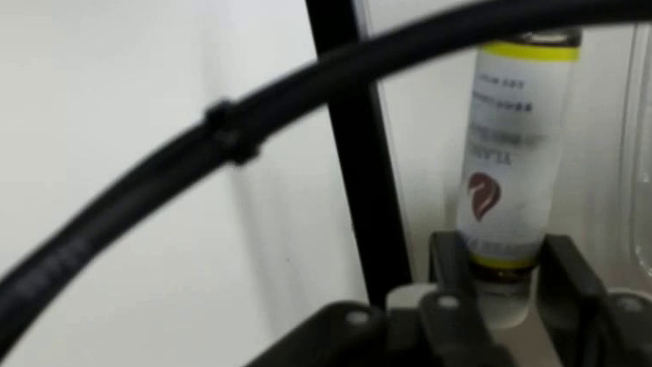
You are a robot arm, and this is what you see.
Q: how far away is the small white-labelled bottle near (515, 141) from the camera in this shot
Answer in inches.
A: 5.7 inches
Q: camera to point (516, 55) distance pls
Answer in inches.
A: 5.5 inches
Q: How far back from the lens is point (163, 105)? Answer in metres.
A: 0.230 metres
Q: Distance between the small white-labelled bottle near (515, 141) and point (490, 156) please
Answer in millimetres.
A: 7 millimetres
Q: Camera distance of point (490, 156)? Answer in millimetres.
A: 149 millimetres
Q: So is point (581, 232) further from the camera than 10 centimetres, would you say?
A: yes
